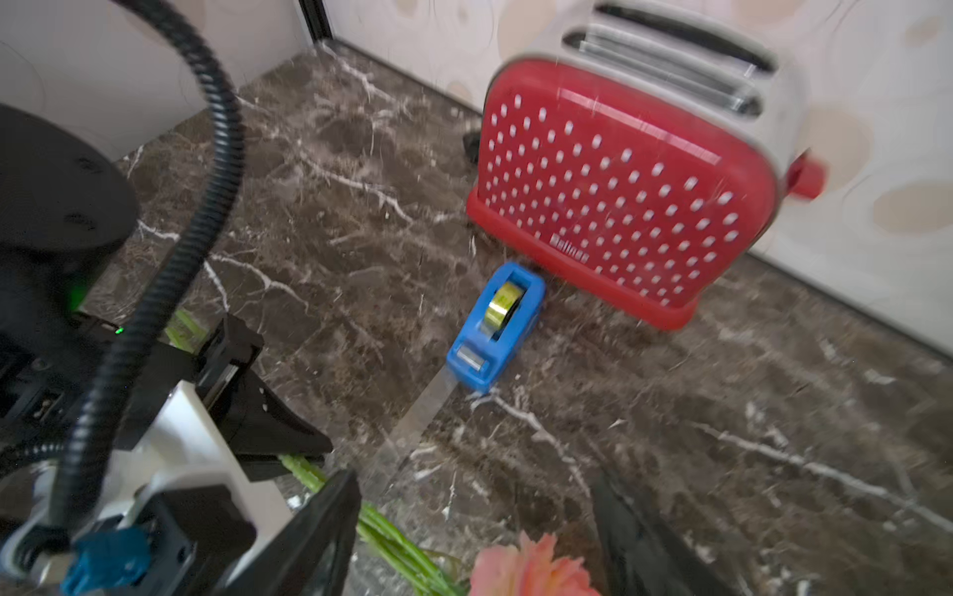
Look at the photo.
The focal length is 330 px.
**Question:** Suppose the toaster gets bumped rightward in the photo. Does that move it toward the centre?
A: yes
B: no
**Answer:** B

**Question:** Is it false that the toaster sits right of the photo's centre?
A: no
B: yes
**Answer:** A

